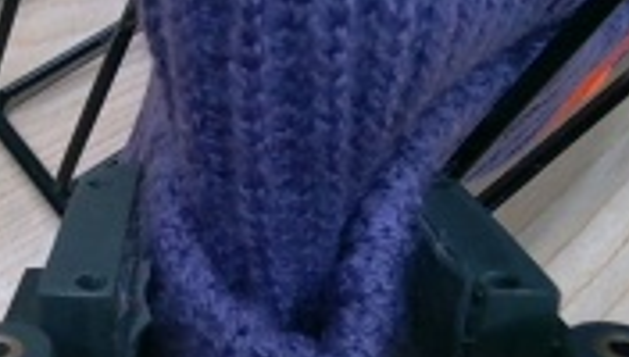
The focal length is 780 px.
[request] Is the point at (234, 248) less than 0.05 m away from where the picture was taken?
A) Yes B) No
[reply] B)
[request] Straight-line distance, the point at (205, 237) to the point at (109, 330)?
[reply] 0.016 m
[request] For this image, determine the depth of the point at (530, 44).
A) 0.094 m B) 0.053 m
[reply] A)
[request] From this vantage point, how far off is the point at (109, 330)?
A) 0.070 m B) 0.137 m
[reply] A)
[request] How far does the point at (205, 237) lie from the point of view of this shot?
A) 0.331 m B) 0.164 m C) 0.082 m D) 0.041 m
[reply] C)
